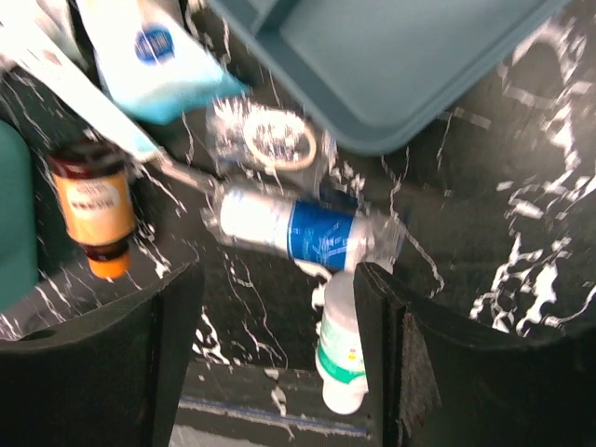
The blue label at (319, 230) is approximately 3.3 centimeters in width.
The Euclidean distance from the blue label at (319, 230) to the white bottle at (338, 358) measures 7.7 centimeters.
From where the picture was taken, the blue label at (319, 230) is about 19.4 centimeters away.
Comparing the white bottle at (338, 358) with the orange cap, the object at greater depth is the orange cap.
